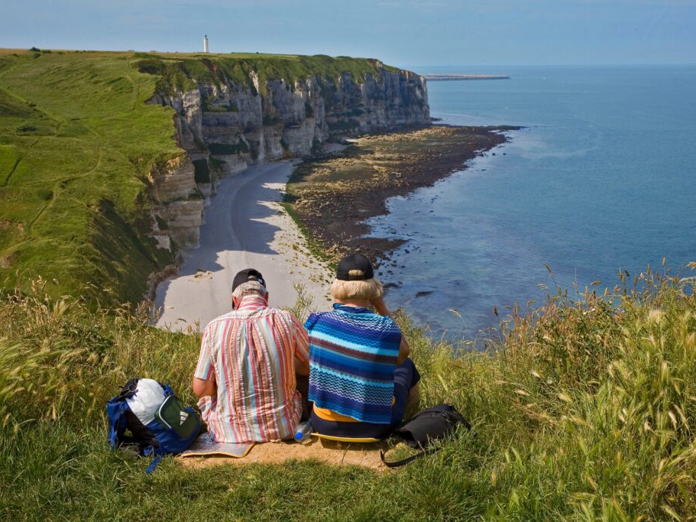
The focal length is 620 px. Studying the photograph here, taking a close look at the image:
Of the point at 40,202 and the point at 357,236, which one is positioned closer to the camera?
the point at 40,202

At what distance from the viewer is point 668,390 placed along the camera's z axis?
4389mm

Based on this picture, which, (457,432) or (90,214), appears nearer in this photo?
(457,432)

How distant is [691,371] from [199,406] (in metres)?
4.27

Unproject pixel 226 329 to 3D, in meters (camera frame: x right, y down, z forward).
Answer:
(-1.09, 0.61, 5.61)

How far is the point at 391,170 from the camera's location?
75.5m

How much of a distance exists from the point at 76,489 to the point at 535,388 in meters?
3.87

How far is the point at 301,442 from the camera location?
5700 millimetres

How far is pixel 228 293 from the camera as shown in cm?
3499

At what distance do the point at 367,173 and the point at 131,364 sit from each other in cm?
6829

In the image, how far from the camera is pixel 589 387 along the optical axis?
5.42 m

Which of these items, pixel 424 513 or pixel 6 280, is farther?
pixel 6 280

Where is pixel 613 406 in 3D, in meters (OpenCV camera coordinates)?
(1.90, 1.04, 4.42)

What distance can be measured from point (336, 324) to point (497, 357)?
2.40 m

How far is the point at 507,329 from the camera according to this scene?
7.51 meters

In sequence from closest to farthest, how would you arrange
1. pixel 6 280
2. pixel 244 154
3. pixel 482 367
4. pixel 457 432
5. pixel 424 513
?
pixel 424 513 < pixel 457 432 < pixel 482 367 < pixel 6 280 < pixel 244 154

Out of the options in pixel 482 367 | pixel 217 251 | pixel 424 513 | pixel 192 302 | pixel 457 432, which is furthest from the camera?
pixel 217 251

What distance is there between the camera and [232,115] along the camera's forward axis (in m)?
68.0

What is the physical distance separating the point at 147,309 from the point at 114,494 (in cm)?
2408

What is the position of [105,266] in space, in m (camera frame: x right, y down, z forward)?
(-11.78, 0.26, 30.64)

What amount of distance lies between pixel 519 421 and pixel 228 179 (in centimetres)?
6286

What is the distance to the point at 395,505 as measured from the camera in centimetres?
429

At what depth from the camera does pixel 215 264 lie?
3973cm
